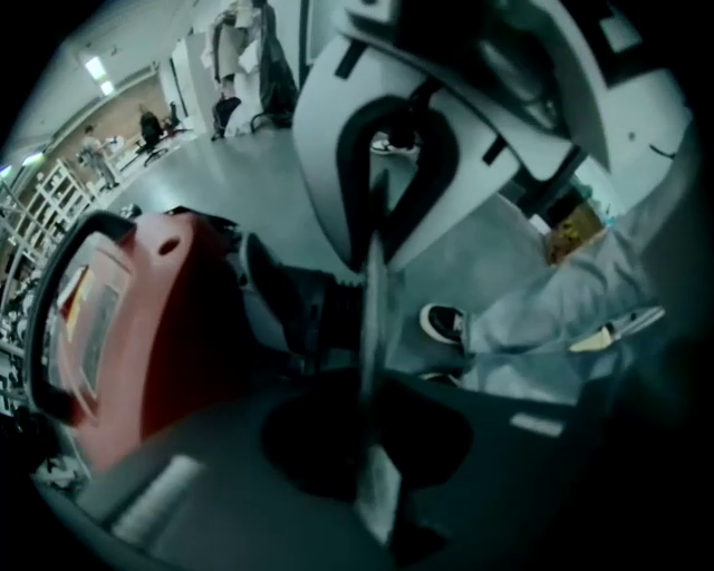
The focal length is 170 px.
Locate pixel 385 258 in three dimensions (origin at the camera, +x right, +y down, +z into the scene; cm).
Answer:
(1.5, -1.6, 9.3)

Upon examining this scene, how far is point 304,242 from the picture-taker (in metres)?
0.609

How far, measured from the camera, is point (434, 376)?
15.46 inches

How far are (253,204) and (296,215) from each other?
0.262 m

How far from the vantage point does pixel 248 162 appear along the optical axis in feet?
2.971

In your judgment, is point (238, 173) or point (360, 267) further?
point (238, 173)

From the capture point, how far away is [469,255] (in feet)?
2.113

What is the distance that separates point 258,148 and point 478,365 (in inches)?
72.34

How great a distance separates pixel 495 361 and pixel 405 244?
43.8 cm

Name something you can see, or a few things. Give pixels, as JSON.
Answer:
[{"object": "red vacuum cleaner", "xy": [122, 334]}, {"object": "yellow packet", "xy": [570, 231]}]

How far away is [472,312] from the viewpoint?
1.739 ft

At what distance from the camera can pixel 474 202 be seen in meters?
0.060

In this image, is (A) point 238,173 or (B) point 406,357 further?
(A) point 238,173

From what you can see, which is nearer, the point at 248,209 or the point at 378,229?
the point at 378,229

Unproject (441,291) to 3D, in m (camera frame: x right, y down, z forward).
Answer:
(0.285, 0.018, 0.547)

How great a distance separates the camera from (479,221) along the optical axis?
77.8cm

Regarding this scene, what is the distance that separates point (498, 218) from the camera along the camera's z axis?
852 mm

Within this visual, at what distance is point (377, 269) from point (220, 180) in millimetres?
1346
